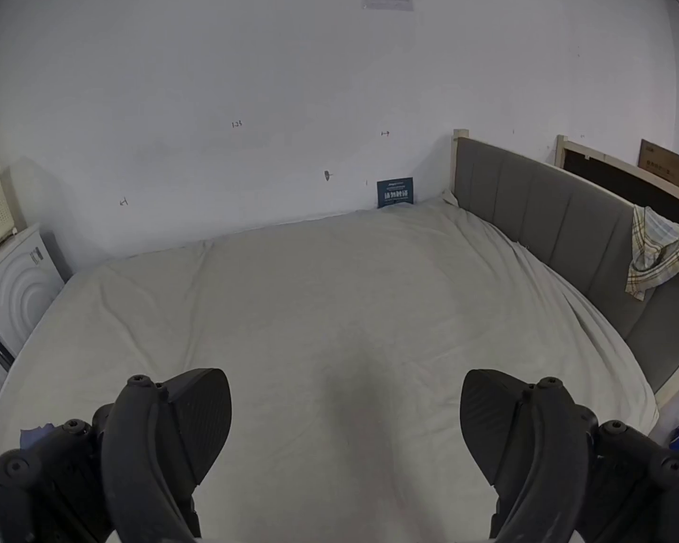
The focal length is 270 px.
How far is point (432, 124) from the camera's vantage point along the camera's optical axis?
1.045 meters

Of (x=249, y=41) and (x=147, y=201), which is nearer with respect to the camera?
(x=249, y=41)

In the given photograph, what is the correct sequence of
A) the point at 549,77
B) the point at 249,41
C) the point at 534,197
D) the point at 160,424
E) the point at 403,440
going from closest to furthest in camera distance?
the point at 160,424, the point at 403,440, the point at 534,197, the point at 249,41, the point at 549,77

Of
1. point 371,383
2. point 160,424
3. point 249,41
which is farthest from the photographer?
point 249,41

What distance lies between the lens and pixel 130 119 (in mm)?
793

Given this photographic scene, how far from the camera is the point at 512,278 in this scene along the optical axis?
0.652 m

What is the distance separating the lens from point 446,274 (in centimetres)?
72.4

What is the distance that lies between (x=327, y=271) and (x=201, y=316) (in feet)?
1.293

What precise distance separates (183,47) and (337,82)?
66.0cm

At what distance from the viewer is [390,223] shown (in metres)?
1.047

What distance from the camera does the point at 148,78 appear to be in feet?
2.362

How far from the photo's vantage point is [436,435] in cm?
39.7

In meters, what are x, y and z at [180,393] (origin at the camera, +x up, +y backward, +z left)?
(-0.041, -0.074, 0.052)

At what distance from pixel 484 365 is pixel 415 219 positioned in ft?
2.281

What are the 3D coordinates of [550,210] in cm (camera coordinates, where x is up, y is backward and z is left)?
(16.0, -58.9, -59.4)

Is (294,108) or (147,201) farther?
(147,201)

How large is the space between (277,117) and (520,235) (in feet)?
3.275

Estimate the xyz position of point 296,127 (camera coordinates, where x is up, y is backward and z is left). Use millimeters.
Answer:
(581, -975, 177)

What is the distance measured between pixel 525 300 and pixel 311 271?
2.022 ft

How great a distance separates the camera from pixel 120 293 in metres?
0.800

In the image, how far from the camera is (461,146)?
988 millimetres

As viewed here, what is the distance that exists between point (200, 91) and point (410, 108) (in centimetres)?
88.8

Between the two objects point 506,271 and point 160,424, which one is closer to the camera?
point 160,424
